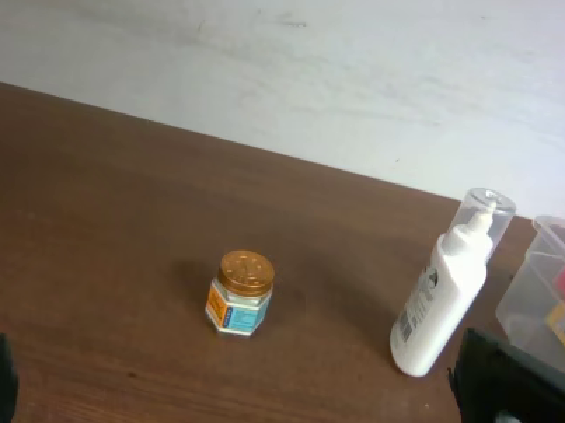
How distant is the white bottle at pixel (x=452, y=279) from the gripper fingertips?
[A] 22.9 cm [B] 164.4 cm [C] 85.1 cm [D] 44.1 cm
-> [A] 22.9 cm
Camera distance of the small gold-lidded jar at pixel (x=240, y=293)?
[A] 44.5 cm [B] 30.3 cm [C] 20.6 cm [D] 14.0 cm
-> [B] 30.3 cm
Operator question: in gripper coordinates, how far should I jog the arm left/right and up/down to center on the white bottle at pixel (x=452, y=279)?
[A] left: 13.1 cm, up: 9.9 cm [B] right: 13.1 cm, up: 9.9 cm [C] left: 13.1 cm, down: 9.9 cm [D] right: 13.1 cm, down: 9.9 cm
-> [D] right: 13.1 cm, down: 9.9 cm
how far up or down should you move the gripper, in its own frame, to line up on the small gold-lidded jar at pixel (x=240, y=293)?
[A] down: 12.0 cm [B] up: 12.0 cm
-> [A] down: 12.0 cm
